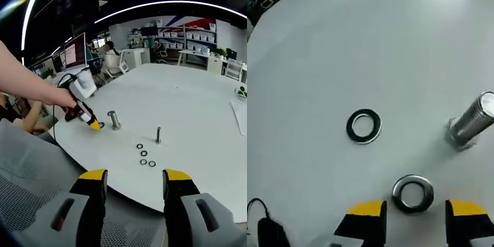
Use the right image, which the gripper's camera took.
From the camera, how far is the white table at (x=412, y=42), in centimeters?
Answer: 19
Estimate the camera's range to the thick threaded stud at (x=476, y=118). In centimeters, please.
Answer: 8
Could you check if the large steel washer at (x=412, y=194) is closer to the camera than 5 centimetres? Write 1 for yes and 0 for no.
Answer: 0
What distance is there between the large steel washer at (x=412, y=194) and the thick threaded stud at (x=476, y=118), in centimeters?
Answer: 9
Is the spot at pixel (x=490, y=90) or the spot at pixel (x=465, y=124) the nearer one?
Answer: spot at pixel (x=465, y=124)
